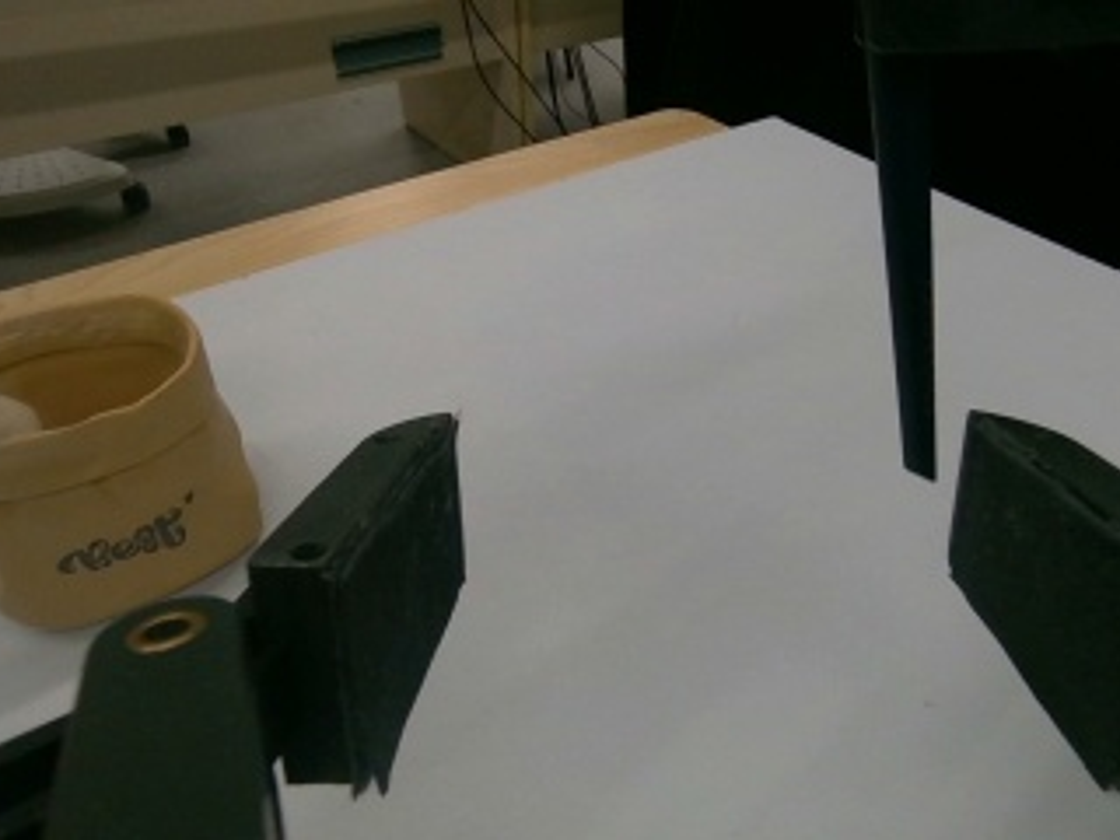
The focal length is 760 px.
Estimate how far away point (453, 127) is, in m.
1.845
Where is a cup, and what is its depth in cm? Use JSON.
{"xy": [96, 463], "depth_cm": 20.5}
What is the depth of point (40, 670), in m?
0.229
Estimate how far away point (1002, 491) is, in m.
0.089
